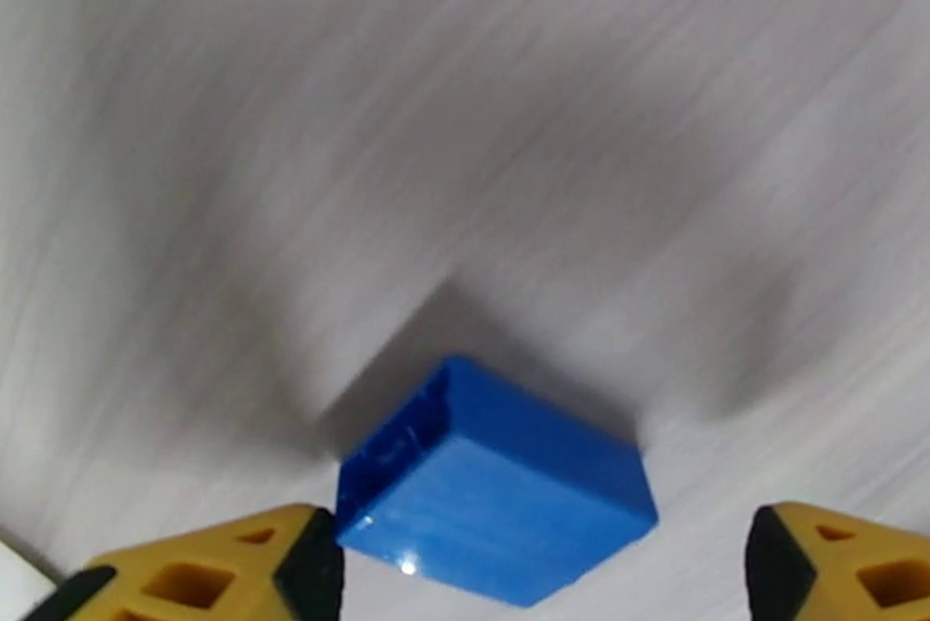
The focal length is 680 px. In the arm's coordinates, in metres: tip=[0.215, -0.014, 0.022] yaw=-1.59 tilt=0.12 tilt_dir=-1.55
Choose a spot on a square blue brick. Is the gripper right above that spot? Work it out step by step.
Square blue brick: pixel (484, 492)
Where the gripper would land: (572, 548)
Gap right in the picture ≈ -0.011 m
Gap up in the picture ≈ 0.018 m
Picture right, in the arm's axes = (cos(yaw), sin(yaw)) = (cos(-1.59), sin(-1.59)) = (-0.019, -1.000)
Picture up, in the arm's axes = (-sin(yaw), cos(yaw)) = (1.000, -0.019)
Move = gap right × picture right + gap up × picture up = -0.011 × (-0.019, -1.000) + 0.018 × (1.000, -0.019) = (0.018, 0.011) m
New position = tip + move = (0.215, -0.014) + (0.018, 0.011) = (0.233, -0.003) m
Length of the move = √(0.018² + 0.011²) = 0.021 m
Lined up (within 0.02 m)? 0.021 ≥ 0.02, so no
